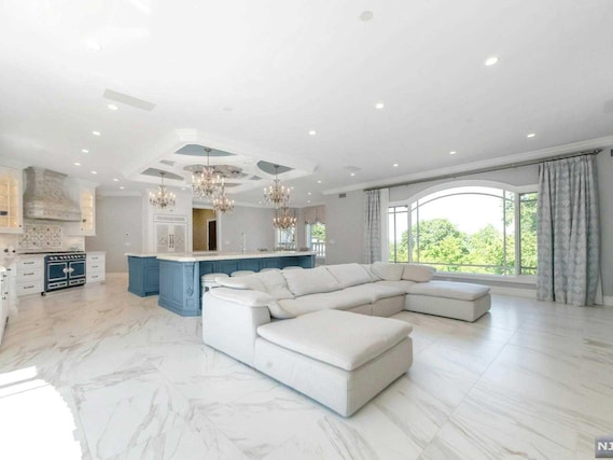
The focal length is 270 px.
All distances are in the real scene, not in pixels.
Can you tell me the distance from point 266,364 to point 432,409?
1.34 metres

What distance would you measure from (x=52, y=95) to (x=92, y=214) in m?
5.69

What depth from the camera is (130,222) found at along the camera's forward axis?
9415mm

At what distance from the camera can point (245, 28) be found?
7.37ft

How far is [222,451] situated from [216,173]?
5.46 metres

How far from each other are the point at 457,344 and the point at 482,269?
14.0 ft

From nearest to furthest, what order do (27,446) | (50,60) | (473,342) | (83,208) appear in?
(27,446) → (50,60) → (473,342) → (83,208)

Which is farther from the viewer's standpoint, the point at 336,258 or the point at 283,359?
the point at 336,258

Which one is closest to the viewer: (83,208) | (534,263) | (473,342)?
(473,342)

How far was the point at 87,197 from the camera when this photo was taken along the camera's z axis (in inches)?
306

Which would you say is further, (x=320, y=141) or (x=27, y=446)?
(x=320, y=141)

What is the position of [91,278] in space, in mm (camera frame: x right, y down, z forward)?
(-5908, 1332, 7355)

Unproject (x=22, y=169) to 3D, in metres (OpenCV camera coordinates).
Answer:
(-6.46, -1.37, 6.08)

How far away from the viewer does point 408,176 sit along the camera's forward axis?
296 inches

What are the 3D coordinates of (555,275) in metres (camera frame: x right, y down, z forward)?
(4.86, 0.88, 5.33)

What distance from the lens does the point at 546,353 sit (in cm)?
294

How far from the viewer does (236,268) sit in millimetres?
5606

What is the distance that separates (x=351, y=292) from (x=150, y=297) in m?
4.41

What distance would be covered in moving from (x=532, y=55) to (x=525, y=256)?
478 centimetres

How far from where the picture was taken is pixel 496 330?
3745mm

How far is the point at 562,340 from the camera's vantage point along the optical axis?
10.8 ft

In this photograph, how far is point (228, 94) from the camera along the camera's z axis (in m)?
3.24
